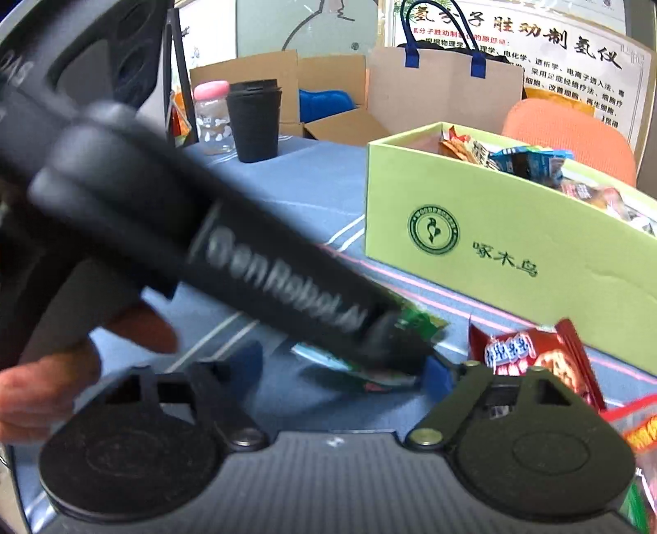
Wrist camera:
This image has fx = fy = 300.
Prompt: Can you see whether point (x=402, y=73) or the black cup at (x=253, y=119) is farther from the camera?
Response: Point (x=402, y=73) sits farther back.

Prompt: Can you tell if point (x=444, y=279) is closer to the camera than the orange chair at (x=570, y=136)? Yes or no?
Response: yes

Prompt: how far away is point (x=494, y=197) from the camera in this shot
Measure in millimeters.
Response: Close to 156 millimeters.

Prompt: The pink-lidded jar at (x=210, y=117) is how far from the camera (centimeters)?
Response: About 43.9 centimeters.

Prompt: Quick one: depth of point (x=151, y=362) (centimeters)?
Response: About 15.2 centimeters from the camera.

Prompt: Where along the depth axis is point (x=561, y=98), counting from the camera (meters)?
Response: The depth is 0.631 meters.

